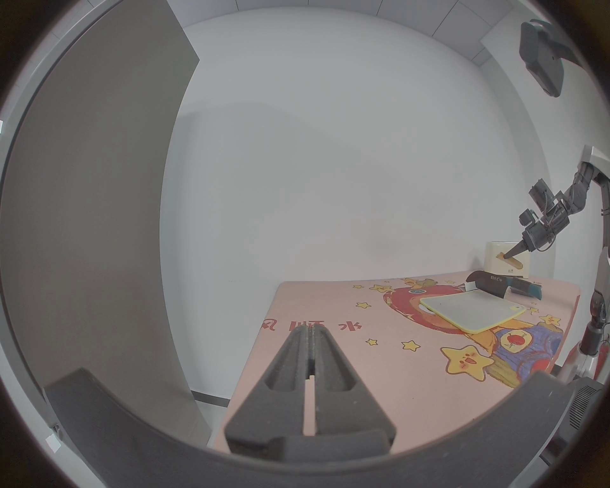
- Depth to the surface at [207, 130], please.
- 58.7cm
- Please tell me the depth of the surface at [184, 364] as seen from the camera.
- 62.7cm
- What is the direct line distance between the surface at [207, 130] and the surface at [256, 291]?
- 73.7cm
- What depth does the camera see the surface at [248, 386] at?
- 14.9cm
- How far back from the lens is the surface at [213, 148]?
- 59.2cm
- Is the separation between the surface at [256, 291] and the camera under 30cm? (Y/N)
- N
